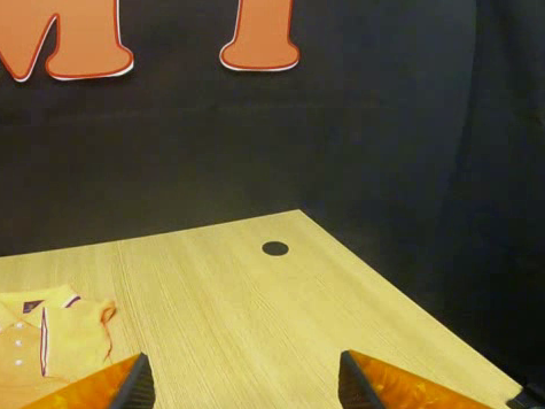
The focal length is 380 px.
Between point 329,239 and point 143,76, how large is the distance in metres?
0.529

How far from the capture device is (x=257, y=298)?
0.587 metres

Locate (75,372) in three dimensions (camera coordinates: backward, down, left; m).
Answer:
(-0.397, 0.262, 0.260)

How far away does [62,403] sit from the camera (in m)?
0.090

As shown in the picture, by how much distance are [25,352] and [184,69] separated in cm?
60.3

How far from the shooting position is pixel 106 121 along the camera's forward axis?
1.987 feet

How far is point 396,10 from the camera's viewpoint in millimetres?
700

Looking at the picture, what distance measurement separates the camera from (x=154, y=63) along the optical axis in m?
0.586

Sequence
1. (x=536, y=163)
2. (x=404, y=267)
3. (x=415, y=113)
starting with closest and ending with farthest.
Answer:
(x=536, y=163), (x=415, y=113), (x=404, y=267)

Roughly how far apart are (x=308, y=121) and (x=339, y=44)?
20.6 cm

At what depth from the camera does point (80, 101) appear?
0.565 meters

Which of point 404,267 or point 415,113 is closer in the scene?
point 415,113

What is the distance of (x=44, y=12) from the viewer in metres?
0.445

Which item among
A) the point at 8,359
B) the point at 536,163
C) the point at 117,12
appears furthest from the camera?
the point at 536,163

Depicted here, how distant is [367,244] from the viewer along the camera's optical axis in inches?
40.89

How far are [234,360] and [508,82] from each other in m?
0.789

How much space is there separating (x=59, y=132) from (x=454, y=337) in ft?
2.510

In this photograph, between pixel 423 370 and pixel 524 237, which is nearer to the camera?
pixel 423 370

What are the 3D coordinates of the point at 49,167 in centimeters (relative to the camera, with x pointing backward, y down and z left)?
(-60.2, -8.0, 41.8)

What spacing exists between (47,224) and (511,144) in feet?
3.296

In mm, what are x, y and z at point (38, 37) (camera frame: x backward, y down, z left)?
(-465, -321, 384)

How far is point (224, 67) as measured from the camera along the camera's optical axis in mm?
644

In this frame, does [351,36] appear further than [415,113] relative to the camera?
No
